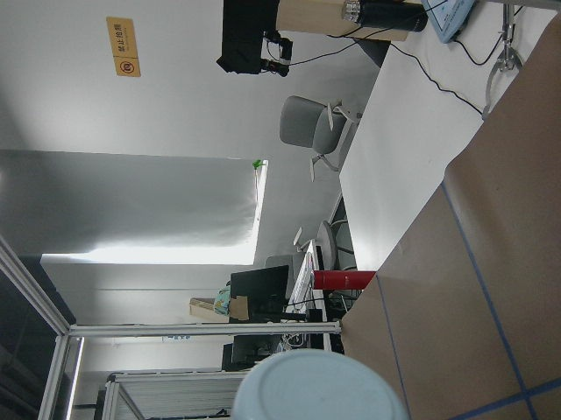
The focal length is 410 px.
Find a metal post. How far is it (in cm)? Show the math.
Location: (108, 332)
Opposite edges: (69, 331), (340, 327)
Size in pixels = sqrt((340 - 69)^2 + (331 - 327)^2) = 271 px
True size ≈ 89.5 cm
Distance = focal length * true size / size in pixels = 410 * 89.5 / 271 = 135.4 cm
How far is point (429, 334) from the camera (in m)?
0.845
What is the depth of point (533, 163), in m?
0.577
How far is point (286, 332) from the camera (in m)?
1.394
